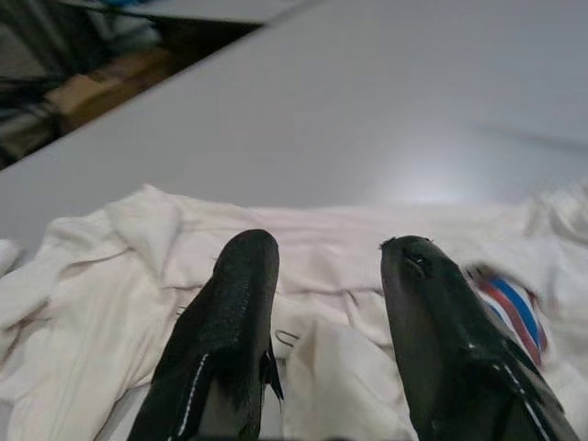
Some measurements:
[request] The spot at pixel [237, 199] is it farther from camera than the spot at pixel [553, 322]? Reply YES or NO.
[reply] YES.
